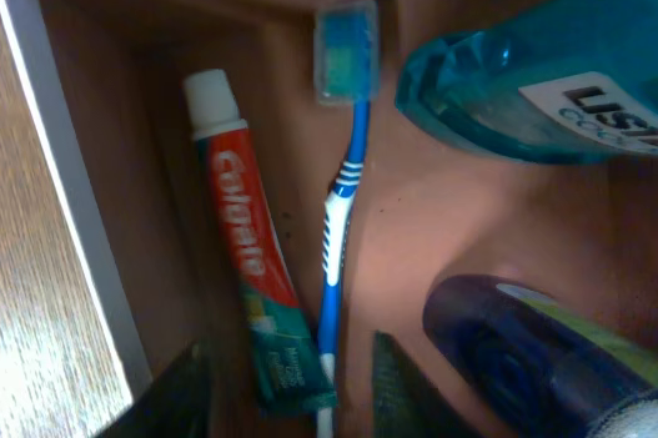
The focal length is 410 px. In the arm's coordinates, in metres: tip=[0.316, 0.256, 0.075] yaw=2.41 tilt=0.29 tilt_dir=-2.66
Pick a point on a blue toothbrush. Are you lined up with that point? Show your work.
Blue toothbrush: at (341, 202)
Spot straight below the gripper: (257, 272)
Gap right in the picture ≈ 0.036 m
Gap up in the picture ≈ 0.027 m
Picture right, in the arm's axes = (cos(yaw), sin(yaw)) = (cos(2.41), sin(2.41)) = (-0.744, 0.668)
Picture up, in the arm's axes = (-sin(yaw), cos(yaw)) = (-0.668, -0.744)
Move = gap right · picture right + gap up · picture up = 0.036 · (-0.744, 0.668) + 0.027 · (-0.668, -0.744) = (-0.045, 0.004) m
Target = tip + move = (0.316, 0.256) + (-0.045, 0.004) = (0.271, 0.260) m
Length of the move = √((-0.045)² + 0.004²) = 0.045 m
Lined up (within 0.02 m)? 0.045 ≥ 0.02, so no
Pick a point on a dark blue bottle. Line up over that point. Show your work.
Dark blue bottle: at (528, 351)
Spot straight below the gripper: (257, 272)
Gap right in the picture ≈ 0.084 m
Gap up in the picture ≈ -0.014 m
Picture right, in the arm's axes = (cos(yaw), sin(yaw)) = (cos(2.41), sin(2.41)) = (-0.744, 0.668)
Picture up, in the arm's axes = (-sin(yaw), cos(yaw)) = (-0.668, -0.744)
Move = gap right · picture right + gap up · picture up = 0.084 · (-0.744, 0.668) + (-0.014) · (-0.668, -0.744) = (-0.053, 0.067) m
Target = tip + move = (0.316, 0.256) + (-0.053, 0.067) = (0.263, 0.323) m
Length of the move = √((-0.053)² + 0.067²) = 0.085 m
Lined up before moving (within 0.02 m)? 0.085 ≥ 0.02, so no
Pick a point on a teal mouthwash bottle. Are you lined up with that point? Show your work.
Teal mouthwash bottle: at (528, 90)
Spot straight below the gripper: (257, 272)
Gap right in the picture ≈ 0.064 m
Gap up in the picture ≈ 0.064 m
Picture right, in the arm's axes = (cos(yaw), sin(yaw)) = (cos(2.41), sin(2.41)) = (-0.744, 0.668)
Picture up, in the arm's axes = (-sin(yaw), cos(yaw)) = (-0.668, -0.744)
Move = gap right · picture right + gap up · picture up = 0.064 · (-0.744, 0.668) + 0.064 · (-0.668, -0.744) = (-0.090, -0.005) m
Target = tip + move = (0.316, 0.256) + (-0.090, -0.005) = (0.226, 0.251) m
Length of the move = √((-0.090)² + (-0.005)²) = 0.090 m
Lined up (within 0.02 m)? 0.090 ≥ 0.02, so no
